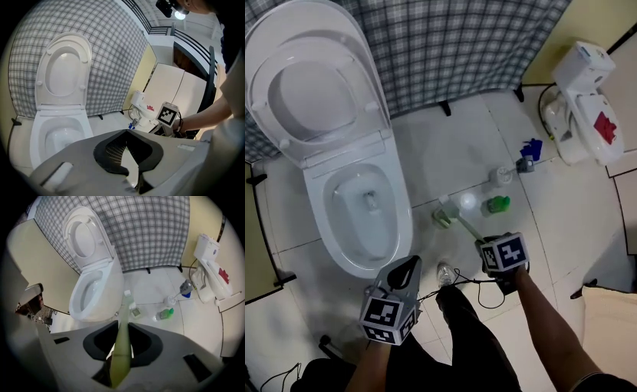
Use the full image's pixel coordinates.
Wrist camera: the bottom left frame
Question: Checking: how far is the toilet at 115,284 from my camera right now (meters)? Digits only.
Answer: 0.465

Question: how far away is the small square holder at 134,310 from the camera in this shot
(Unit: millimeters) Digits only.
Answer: 529

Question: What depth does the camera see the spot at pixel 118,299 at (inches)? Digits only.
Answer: 22.0

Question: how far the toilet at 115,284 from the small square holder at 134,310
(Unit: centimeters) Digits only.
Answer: 30.0

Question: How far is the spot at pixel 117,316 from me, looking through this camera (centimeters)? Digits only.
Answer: 61.5

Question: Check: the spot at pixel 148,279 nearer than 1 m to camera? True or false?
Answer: True

